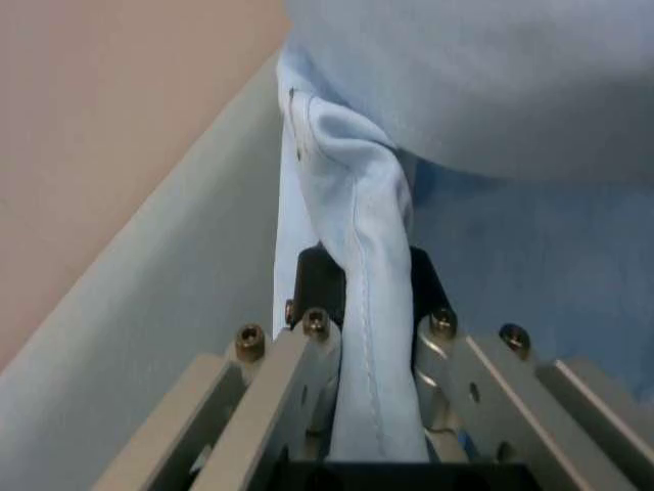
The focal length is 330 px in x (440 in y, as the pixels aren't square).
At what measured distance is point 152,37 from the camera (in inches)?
20.84

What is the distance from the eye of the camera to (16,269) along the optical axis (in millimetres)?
398

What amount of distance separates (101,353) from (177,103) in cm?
33.0

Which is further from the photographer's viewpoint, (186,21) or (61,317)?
(186,21)

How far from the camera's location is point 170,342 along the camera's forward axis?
44.1cm

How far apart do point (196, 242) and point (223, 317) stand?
3.72 inches

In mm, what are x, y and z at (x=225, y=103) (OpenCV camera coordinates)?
(-189, -208, 642)

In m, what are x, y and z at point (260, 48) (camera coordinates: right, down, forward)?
(-0.135, -0.320, 0.711)

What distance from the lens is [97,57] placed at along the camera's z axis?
46.6 cm

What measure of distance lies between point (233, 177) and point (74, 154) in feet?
0.697

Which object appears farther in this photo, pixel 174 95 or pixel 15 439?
pixel 174 95

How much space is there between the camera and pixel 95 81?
0.465m

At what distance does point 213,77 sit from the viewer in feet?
2.041

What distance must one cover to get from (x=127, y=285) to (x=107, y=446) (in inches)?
5.51

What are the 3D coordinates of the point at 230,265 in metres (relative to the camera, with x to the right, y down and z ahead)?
(-0.146, 0.021, 0.522)

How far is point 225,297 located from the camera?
51.2 cm

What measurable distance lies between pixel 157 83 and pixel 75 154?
0.156 meters

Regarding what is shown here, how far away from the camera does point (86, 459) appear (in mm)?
366

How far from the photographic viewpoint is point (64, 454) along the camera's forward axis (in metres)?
0.353

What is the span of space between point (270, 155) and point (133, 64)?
0.763 feet

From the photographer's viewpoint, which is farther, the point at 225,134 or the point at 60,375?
the point at 225,134
